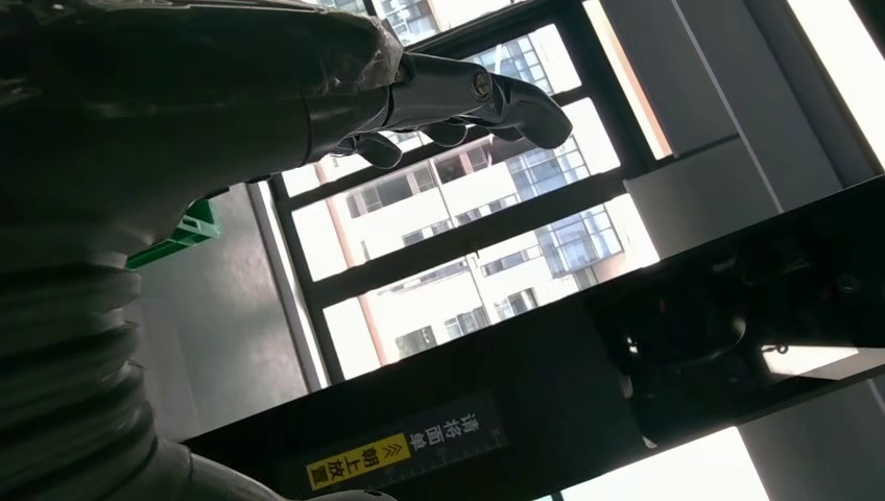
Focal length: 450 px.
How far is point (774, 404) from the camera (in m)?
0.321
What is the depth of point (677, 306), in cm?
34.2
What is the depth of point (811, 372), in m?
0.323
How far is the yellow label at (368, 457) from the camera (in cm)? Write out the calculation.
True span ≈ 8.2 cm
Endpoints: (309, 478), (407, 444)
Span in the image = √((407 - 309)² + (478 - 444)²) = 104 px
Depth = focal length · true span / span in the image = 450 · 8.2 / 104 = 35.5 cm
